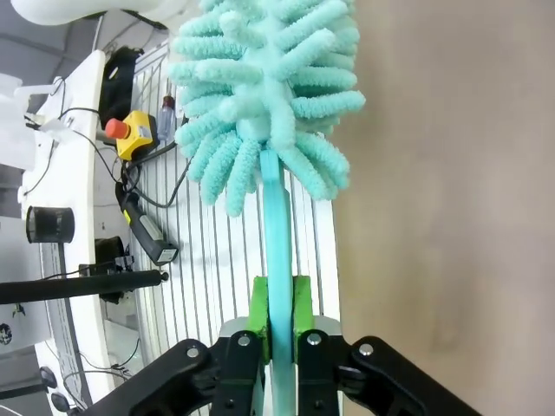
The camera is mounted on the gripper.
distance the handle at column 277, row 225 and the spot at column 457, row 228 Roughly 6.9 inches
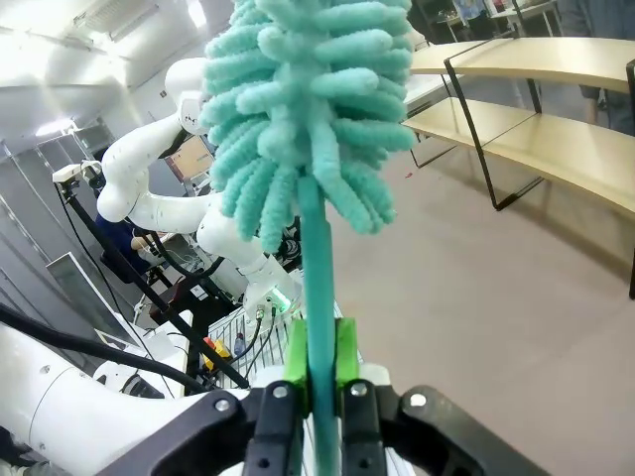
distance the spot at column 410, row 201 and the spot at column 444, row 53 Roughly 16.4 inches
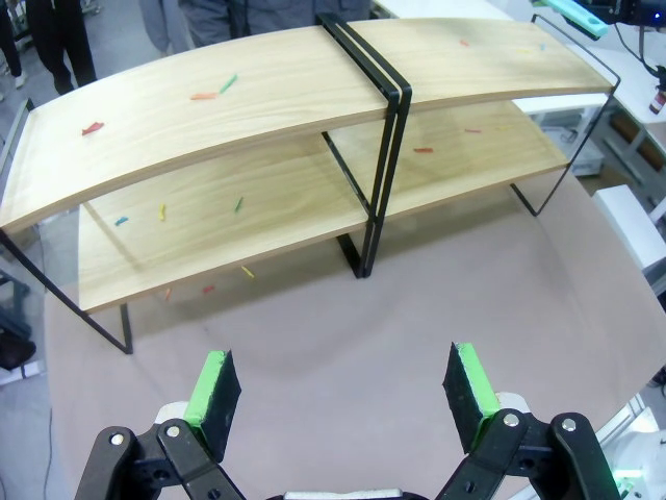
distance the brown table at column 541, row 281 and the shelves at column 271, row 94 Roughly 22.7 inches
